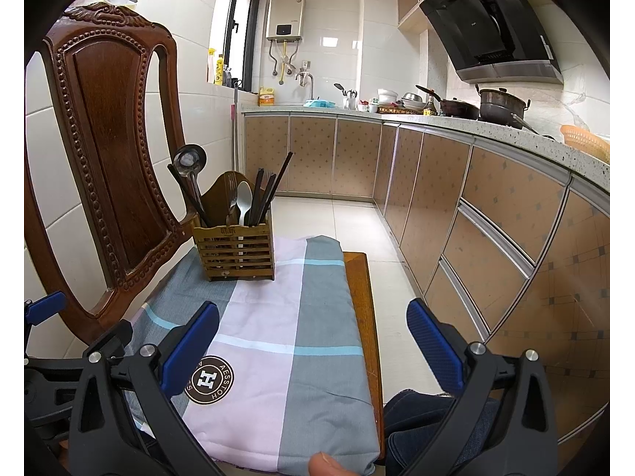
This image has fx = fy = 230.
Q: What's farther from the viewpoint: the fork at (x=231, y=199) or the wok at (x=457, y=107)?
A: the wok
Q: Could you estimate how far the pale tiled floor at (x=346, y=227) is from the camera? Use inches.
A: 60.4 inches
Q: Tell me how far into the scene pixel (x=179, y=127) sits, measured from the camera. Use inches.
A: 15.0 inches
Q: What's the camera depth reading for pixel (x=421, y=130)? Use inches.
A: 36.5 inches
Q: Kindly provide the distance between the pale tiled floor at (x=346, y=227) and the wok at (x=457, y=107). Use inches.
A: 42.2 inches
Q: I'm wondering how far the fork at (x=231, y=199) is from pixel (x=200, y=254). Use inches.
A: 4.6 inches
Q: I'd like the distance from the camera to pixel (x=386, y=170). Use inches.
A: 60.4 inches
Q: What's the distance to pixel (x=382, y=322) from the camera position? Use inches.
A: 33.5 inches
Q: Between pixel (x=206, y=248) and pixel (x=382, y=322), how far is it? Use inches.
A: 29.4 inches
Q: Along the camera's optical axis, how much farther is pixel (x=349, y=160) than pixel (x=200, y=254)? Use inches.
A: 54.8 inches
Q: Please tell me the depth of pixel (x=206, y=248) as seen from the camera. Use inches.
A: 14.7 inches
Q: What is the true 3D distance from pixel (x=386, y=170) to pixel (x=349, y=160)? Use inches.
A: 14.5 inches
